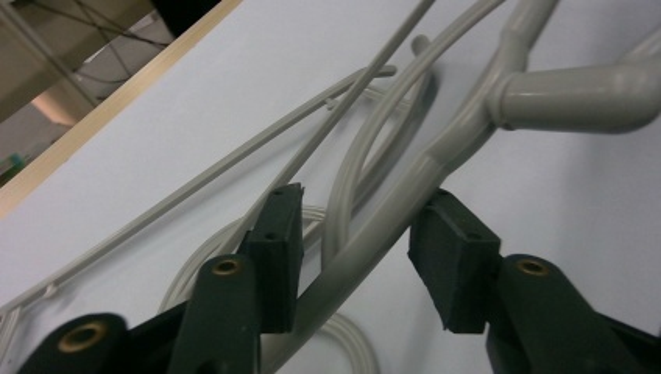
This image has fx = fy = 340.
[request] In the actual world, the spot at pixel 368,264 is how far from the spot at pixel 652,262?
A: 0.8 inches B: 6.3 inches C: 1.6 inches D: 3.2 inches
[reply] B: 6.3 inches
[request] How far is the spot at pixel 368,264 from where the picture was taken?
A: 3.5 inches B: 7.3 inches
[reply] A: 3.5 inches
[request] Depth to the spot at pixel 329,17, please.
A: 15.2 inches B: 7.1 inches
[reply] A: 15.2 inches
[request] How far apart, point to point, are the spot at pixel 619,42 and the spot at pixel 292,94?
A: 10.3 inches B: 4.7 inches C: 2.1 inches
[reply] A: 10.3 inches
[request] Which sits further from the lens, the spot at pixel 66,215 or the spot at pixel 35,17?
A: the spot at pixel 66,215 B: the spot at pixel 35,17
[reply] B: the spot at pixel 35,17
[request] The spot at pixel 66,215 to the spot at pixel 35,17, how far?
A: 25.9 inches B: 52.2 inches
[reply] B: 52.2 inches
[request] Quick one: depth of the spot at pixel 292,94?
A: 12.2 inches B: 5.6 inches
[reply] A: 12.2 inches
